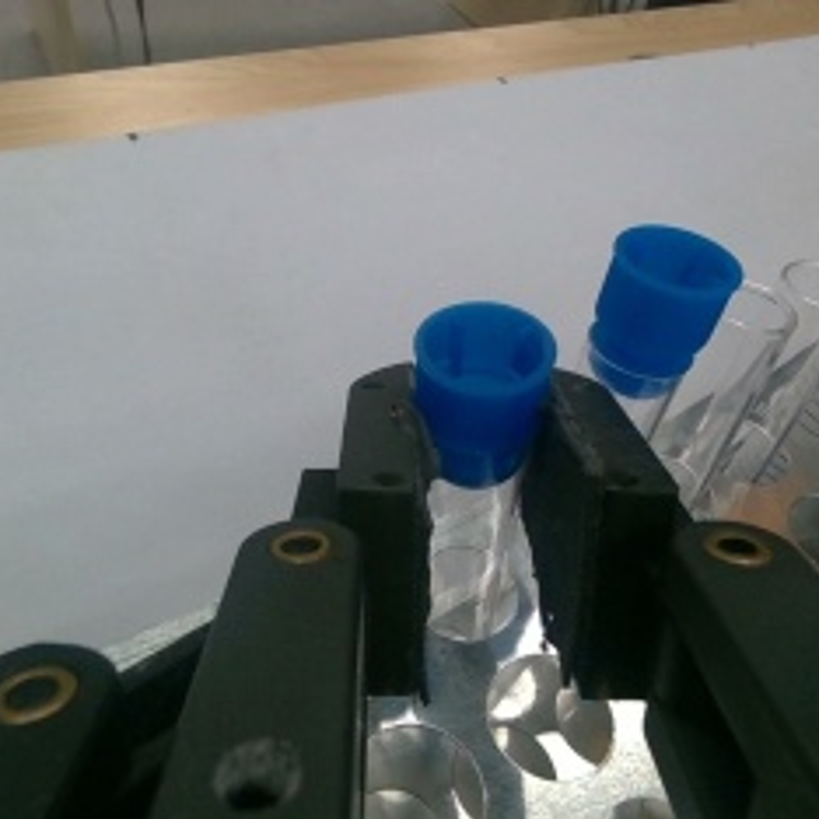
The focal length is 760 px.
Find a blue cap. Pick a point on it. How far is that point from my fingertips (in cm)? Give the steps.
Where the fingertips would meet: pixel (462, 433), depth ~ 11.2 cm
Blue cap: pixel (670, 285), depth ~ 7.9 cm
Ahead = object depth - fingertip depth = 7.9 - 11.2 = -3.3 cm
Right of the fingertips ~ 1.9 cm
Down from the fingertips ~ -1.6 cm
Distance = sqrt(ahead**2 + right**2 + down**2) = sqrt((-3.3)**2 + 1.9**2 + (-1.6)**2) = 4.1 cm
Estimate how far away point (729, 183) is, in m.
0.37
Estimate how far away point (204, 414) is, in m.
0.24
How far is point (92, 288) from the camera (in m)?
0.27
